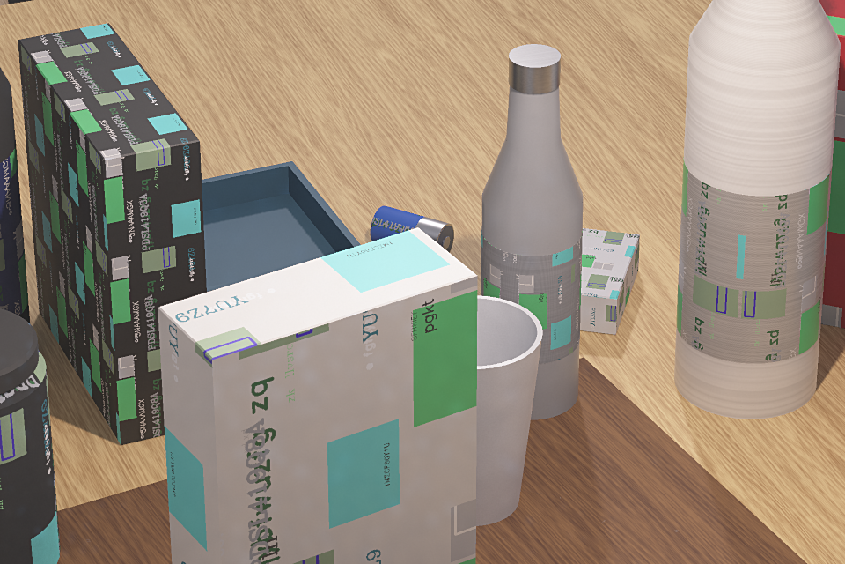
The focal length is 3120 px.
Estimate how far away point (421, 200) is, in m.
2.13
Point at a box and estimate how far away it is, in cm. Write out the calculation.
Location: (109, 215)
Edges: (103, 24), (136, 440)
Apparent size = √((136 − 103)² + (440 − 24)²) = 417 px
Actual size ≈ 25.8 cm
Depth = focal length × actual size ÷ apparent size = 3120 × 25.8 ÷ 417 = 193.0 cm
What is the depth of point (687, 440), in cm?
187.7
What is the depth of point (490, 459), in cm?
176.9
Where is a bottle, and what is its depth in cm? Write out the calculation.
Location: (537, 225)
Edges: (481, 232), (582, 232)
Apparent size = 582 − 481 = 101 px
Actual size ≈ 5.9 cm
Depth = focal length × actual size ÷ apparent size = 3120 × 5.9 ÷ 101 = 182.3 cm
